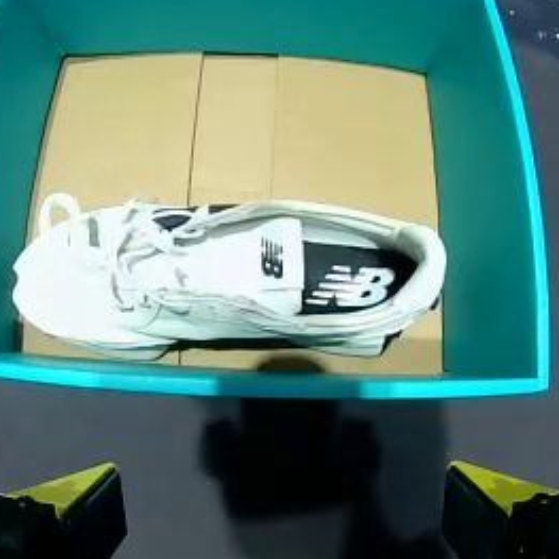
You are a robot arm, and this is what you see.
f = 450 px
Operator: Which way, left or right, is the correct direction to pan the camera to centre the white sneaker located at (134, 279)?
Robot: Left
Operator: Say someone nudges the white sneaker straight away from the middle of the picture. Would it slide left or right?
Robot: Left
